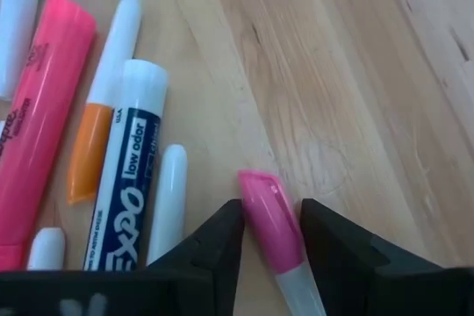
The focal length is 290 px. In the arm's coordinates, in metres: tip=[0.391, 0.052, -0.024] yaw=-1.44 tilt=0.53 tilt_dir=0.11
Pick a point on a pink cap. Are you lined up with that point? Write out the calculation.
Pink cap: at (264, 206)
Where the gripper would land: (271, 208)
Gap right in the image ≈ -0.004 m
Gap up in the image ≈ 0.001 m
Image right, in the arm's axes = (cos(yaw), sin(yaw)) = (cos(-1.44), sin(-1.44)) = (0.130, -0.991)
Image up, in the arm's axes = (-sin(yaw), cos(yaw)) = (0.991, 0.130)
Move = gap right · image right + gap up · image up = -0.004 · (0.130, -0.991) + 0.001 · (0.991, 0.130) = (0.000, 0.004) m
Target = tip + move = (0.391, 0.052) + (0.000, 0.004) = (0.391, 0.056) m
Distance to move = √(0.000² + 0.004²) = 0.004 m
Lined up (within 0.02 m)? 0.004 < 0.02, so yes
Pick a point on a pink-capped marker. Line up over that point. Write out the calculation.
Pink-capped marker: at (271, 226)
Where the gripper would land: (271, 208)
Gap right in the image ≈ -0.002 m
Gap up in the image ≈ -0.006 m
Image right, in the arm's axes = (cos(yaw), sin(yaw)) = (cos(-1.44), sin(-1.44)) = (0.130, -0.991)
Image up, in the arm's axes = (-sin(yaw), cos(yaw)) = (0.991, 0.130)
Move = gap right · image right + gap up · image up = -0.002 · (0.130, -0.991) + (-0.006) · (0.991, 0.130) = (-0.006, 0.001) m
Target = tip + move = (0.391, 0.052) + (-0.006, 0.001) = (0.385, 0.053) m
Distance to move = √((-0.006)² + 0.001²) = 0.006 m
Already lined up (within 0.02 m)? 0.006 < 0.02, so yes
